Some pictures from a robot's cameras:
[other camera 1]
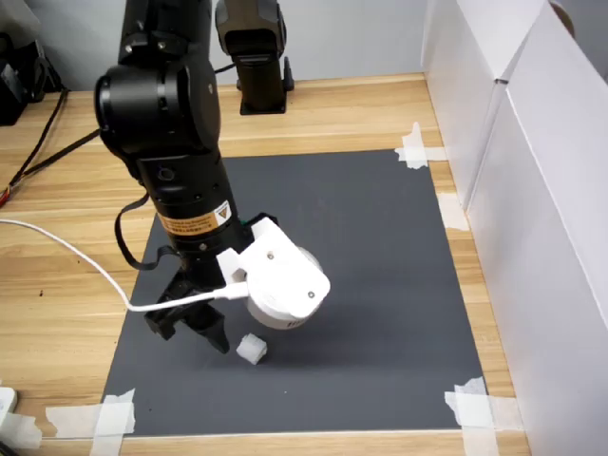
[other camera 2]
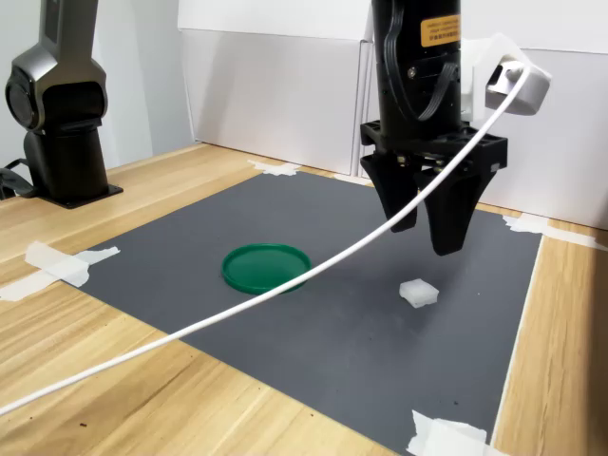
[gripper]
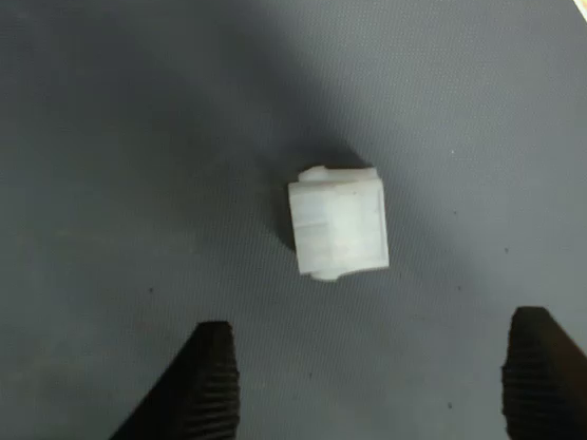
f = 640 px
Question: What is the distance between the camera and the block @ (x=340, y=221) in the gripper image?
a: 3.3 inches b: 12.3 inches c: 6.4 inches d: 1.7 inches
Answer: c

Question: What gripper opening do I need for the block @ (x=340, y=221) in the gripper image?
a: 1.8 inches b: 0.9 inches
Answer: b

